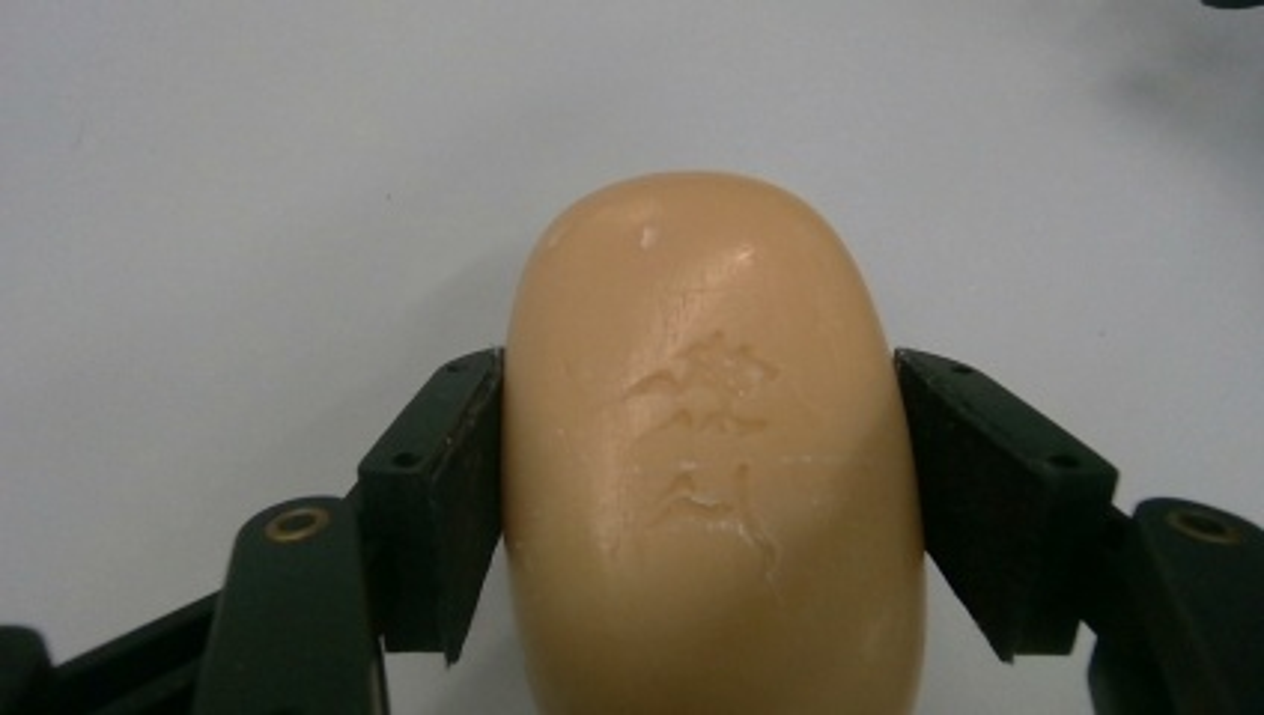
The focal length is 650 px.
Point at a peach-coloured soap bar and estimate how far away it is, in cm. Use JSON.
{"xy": [713, 525], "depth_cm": 7.3}
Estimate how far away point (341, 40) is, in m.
0.18
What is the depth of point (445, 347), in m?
0.14
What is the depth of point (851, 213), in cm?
15.9
